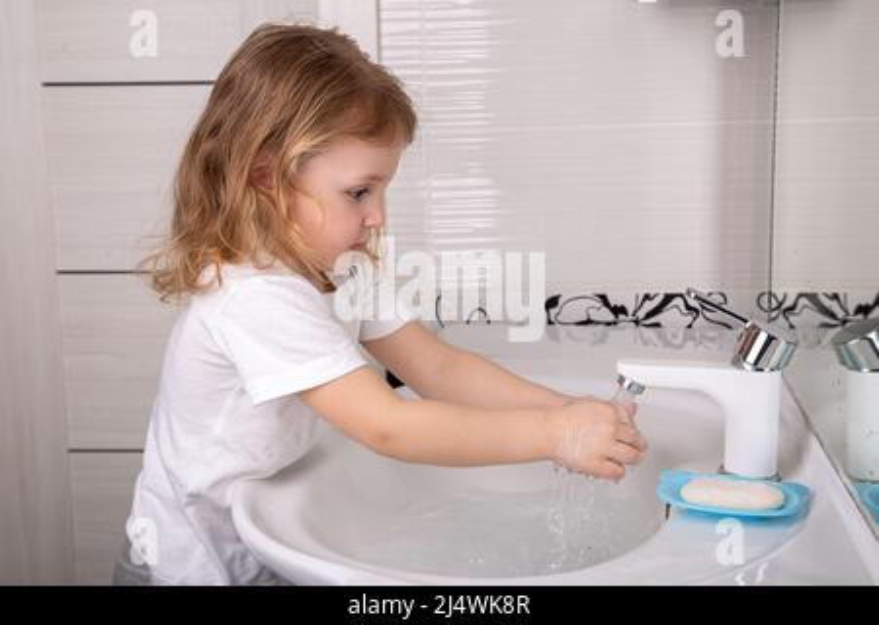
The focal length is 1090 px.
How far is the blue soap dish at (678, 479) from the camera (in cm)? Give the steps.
Opposite edges: (656, 488), (809, 505)
True size ≈ 12.2 cm
Size in the image = √((809 − 656)² + (505 − 488)²) = 154 px
Depth = focal length × true size ÷ size in the image = 1090 × 12.2 ÷ 154 = 86.4 cm
